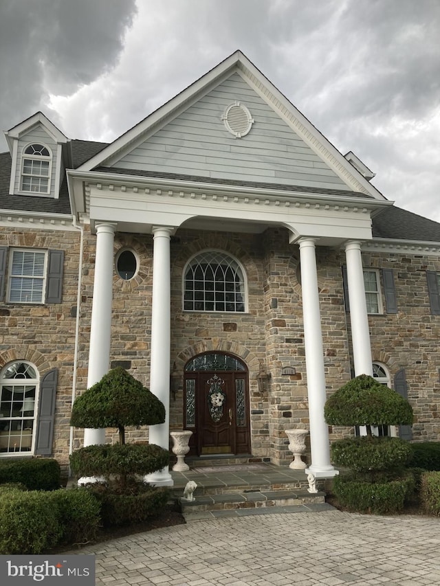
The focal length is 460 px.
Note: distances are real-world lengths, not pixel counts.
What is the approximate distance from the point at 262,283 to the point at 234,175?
332cm

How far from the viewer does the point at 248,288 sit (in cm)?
1291

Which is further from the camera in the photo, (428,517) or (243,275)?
(243,275)

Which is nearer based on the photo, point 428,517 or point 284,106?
point 428,517

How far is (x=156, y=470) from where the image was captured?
308 inches

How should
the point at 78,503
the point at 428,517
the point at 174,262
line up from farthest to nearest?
the point at 174,262
the point at 428,517
the point at 78,503

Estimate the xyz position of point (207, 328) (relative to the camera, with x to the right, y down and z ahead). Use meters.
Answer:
(-0.32, 0.96, 12.33)

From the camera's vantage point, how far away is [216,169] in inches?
436

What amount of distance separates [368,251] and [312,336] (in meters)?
5.11

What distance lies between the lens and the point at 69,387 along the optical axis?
452 inches

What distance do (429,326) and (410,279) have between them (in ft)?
5.14

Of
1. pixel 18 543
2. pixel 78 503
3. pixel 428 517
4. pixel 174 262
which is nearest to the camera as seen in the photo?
pixel 18 543

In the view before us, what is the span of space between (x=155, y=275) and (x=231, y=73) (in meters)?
5.93

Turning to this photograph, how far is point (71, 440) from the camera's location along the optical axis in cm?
1096

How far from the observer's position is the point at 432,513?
8.19 metres

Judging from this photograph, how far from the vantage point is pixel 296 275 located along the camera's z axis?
12734 mm

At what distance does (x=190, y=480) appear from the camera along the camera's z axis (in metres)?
9.70

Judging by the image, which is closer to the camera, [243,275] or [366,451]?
[366,451]

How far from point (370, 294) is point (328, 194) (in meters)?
4.52

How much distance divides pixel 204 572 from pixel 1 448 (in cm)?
749

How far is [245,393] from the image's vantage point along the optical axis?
40.4 ft

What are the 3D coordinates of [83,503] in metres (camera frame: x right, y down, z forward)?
(-1.99, 3.08, 6.70)

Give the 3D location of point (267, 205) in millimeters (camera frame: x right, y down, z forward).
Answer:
(1113, -2079, 10836)
